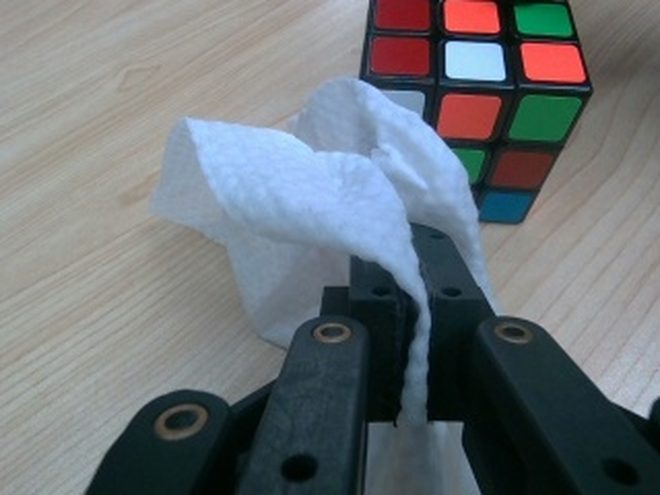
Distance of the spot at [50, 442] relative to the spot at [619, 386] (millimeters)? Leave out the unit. 158
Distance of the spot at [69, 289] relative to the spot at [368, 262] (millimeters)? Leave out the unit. 110
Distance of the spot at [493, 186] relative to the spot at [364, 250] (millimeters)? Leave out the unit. 71
